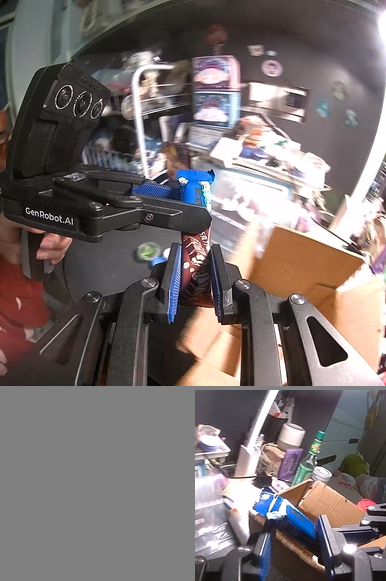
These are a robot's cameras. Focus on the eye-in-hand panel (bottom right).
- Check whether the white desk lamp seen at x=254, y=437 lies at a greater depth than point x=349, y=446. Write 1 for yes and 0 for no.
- 0
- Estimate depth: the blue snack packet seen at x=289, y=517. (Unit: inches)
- Roughly 4.1 in from the viewpoint.
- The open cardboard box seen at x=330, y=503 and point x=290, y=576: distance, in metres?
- About 0.172 m.
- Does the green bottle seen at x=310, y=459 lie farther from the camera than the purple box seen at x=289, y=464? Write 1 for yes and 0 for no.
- 0
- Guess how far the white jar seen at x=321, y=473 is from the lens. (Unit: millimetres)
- I'd say 585 mm.
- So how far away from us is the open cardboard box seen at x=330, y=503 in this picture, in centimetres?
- 31.7 cm, roughly.
